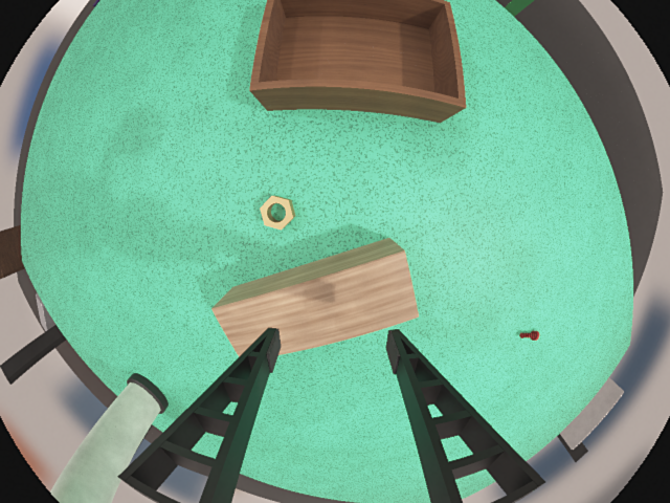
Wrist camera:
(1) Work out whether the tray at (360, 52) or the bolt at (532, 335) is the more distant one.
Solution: the bolt
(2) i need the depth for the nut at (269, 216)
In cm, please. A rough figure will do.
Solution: 19 centimeters
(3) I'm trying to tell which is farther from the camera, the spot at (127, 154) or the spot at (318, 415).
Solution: the spot at (318, 415)
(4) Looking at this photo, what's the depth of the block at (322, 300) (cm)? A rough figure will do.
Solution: 17 centimeters
